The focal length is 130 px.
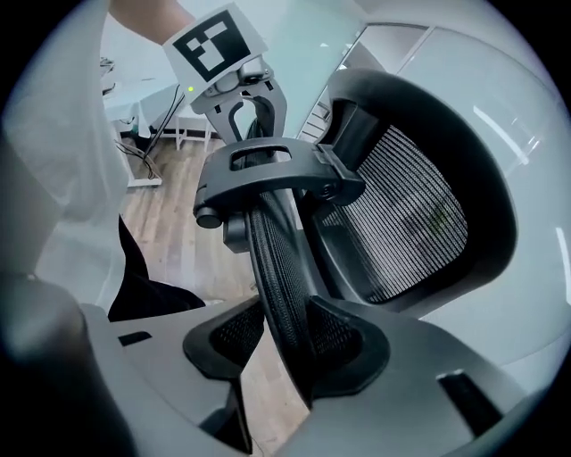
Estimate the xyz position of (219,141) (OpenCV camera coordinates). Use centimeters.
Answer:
(-87.3, -110.0, 146.3)

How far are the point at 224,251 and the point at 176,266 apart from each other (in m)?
0.330

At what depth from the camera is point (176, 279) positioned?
649 mm

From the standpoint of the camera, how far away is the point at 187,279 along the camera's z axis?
2.241 ft

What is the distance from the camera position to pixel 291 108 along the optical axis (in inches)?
54.19

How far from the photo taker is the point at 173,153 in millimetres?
1078

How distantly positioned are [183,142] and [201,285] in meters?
1.617

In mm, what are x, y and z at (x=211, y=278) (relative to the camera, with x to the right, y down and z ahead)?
(-477, 329, 753)

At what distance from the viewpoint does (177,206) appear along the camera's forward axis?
34.12 inches

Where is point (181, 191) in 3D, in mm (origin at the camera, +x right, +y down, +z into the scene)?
(-875, -293, 938)

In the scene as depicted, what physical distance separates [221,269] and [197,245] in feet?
0.755

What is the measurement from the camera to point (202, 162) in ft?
3.881

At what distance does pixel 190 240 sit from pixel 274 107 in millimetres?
955

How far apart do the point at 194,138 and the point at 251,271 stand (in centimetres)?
168.0

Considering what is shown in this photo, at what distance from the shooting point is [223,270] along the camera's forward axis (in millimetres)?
813

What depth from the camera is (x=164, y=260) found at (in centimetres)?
66.3

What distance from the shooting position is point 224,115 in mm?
130
